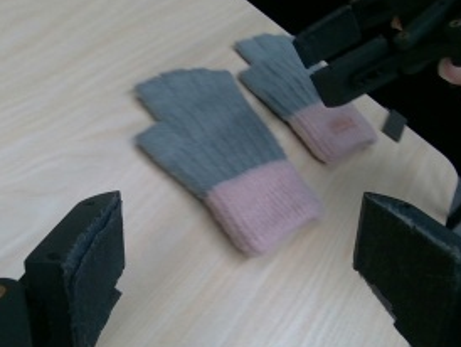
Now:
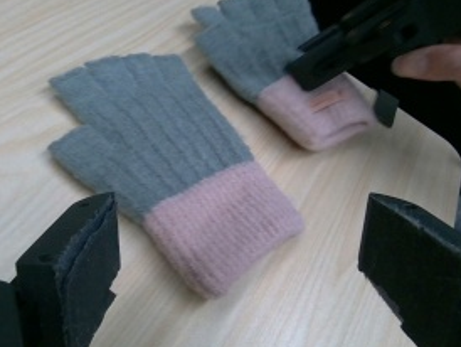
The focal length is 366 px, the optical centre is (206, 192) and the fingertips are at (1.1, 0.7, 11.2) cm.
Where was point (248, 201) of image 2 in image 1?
[282, 189]
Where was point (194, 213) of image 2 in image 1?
[243, 194]
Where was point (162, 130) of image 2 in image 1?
[218, 130]
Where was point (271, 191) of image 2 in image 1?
[299, 183]
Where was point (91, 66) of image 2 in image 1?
[165, 76]
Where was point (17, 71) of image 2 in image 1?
[109, 76]
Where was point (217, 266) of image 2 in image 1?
[260, 233]
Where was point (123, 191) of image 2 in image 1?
[191, 173]
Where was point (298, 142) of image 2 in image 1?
[317, 154]
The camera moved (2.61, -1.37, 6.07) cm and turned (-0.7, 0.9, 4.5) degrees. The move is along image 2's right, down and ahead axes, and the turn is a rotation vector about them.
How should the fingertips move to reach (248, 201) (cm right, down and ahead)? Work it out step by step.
In image 1: (282, 189)
Lens distortion: small
Corrected for the turn = (282, 189) rotated by (0.7, -0.9, -4.5) degrees = (275, 179)
Parallax in x = 275 - 248 = 27 px
Pixels from centre = 275 - 206 = 69 px
Depth = (focal length · move right - pixels from centre · move ahead) / parallax = (366 · 2.61 - 69 · 6.07) / 27 = (955.26 - 418.83) / 27 = 536.43 / 27 = 19.9 cm
Right of the camera = (x - centre x) · depth / focal length = (248 - 206) · 19.9 / 366 = 2.3 cm
Down from the camera = (y - centre y) · depth / focal length = (201 - 192) · 19.9 / 366 = 0.5 cm
Offset = (right, down, depth) - fingertips = (2.3, 0.5, 19.9) - (1.1, 0.7, 11.2) = (1.2, -0.2, 8.7) cm
Is that point where the fingertips would close? no
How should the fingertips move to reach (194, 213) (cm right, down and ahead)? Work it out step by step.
In image 1: (243, 194)
Lens distortion: small
Corrected for the turn = (243, 194) rotated by (0.7, -0.9, -4.5) degrees = (237, 187)
Parallax in x = 237 - 194 = 43 px
Pixels from centre = 237 - 206 = 31 px
Depth = (focal length · move right - pixels from centre · move ahead) / parallax = (366 · 2.61 - 31 · 6.07) / 43 = (955.26 - 188.17) / 43 = 767.09 / 43 = 17.8 cm
Right of the camera = (x - centre x) · depth / focal length = (194 - 206) · 17.8 / 366 = -0.6 cm
Down from the camera = (y - centre y) · depth / focal length = (213 - 192) · 17.8 / 366 = 1.0 cm
Offset = (right, down, depth) - fingertips = (-0.6, 1.0, 17.8) - (1.1, 0.7, 11.2) = (-1.7, 0.3, 6.6) cm
Is that point where the fingertips would close? no
